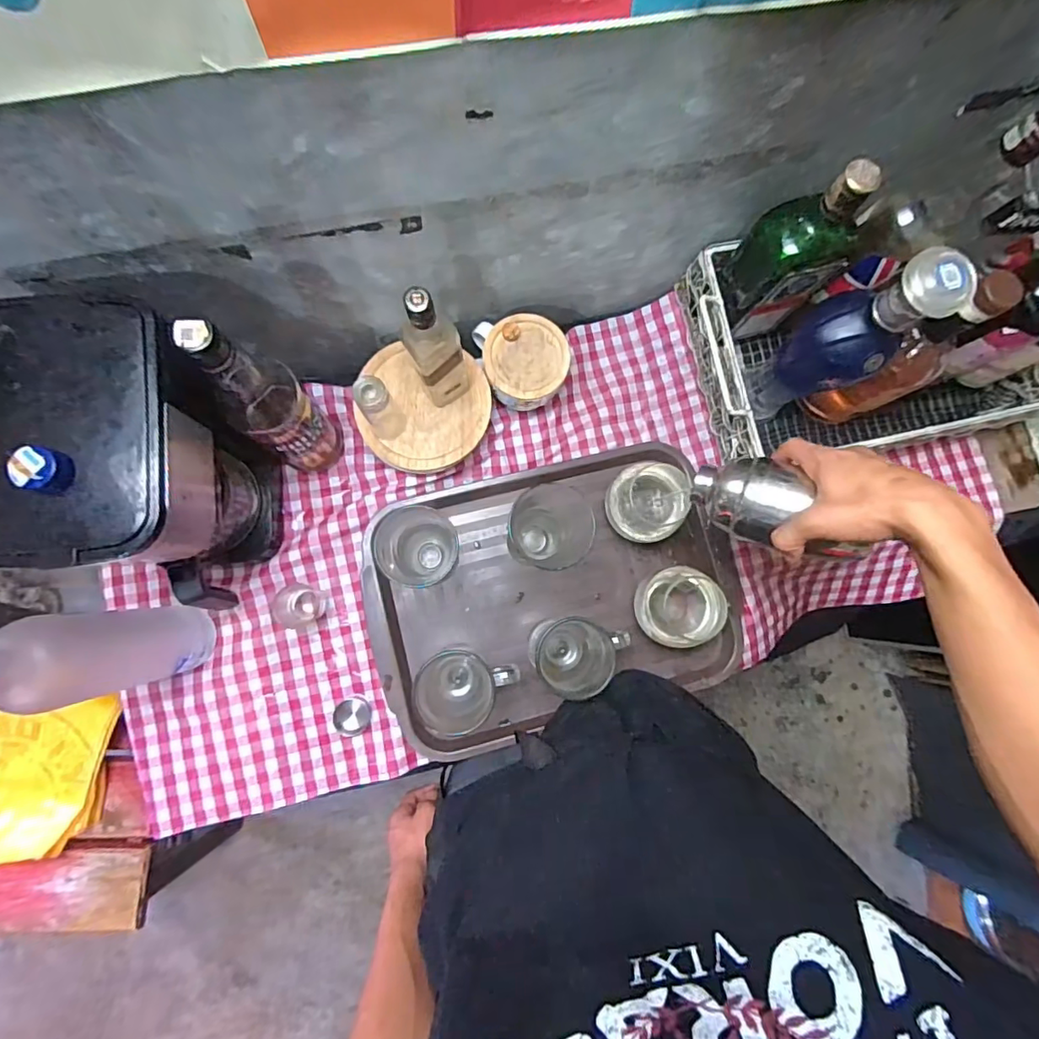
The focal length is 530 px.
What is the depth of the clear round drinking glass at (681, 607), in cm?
61.8
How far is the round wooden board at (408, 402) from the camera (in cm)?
60.6
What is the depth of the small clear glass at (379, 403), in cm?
55.3
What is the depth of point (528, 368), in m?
0.590
